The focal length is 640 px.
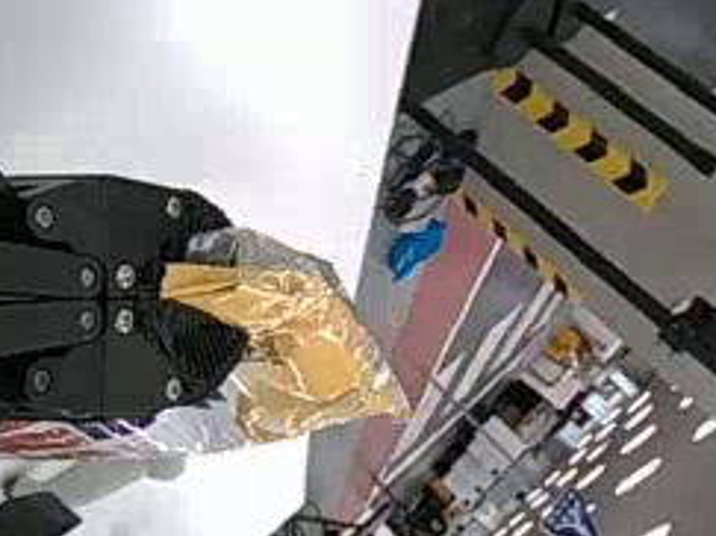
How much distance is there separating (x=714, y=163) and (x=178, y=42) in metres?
2.052

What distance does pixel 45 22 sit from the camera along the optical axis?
34.4cm

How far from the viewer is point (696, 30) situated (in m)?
4.199

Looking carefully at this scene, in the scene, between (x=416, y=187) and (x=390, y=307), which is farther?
(x=390, y=307)

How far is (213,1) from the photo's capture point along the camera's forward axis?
0.401 metres

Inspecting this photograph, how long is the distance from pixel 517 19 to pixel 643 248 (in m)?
0.971

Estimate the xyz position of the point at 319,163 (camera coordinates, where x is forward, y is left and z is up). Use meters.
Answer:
(0.600, 0.033, 0.095)

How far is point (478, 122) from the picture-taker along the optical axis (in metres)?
2.656

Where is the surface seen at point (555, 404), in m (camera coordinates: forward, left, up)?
(10.672, -3.429, -2.387)

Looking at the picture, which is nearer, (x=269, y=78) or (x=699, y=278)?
(x=269, y=78)

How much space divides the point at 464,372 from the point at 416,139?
193.02 inches

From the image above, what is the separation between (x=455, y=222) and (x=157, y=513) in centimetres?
258.3

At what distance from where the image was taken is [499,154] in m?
2.655

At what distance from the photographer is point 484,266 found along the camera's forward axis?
4.502m

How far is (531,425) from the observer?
10903 mm

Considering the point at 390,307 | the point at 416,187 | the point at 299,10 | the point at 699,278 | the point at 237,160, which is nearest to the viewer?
the point at 299,10

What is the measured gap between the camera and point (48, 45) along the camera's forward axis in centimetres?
35.4

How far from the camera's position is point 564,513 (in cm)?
506.4

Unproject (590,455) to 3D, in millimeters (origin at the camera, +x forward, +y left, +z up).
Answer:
(12285, -4709, -3804)

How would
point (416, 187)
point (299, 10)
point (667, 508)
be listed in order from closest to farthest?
1. point (299, 10)
2. point (416, 187)
3. point (667, 508)

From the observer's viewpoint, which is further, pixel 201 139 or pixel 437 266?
pixel 437 266

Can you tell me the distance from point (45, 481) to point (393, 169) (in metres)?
1.927

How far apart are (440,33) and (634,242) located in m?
1.075
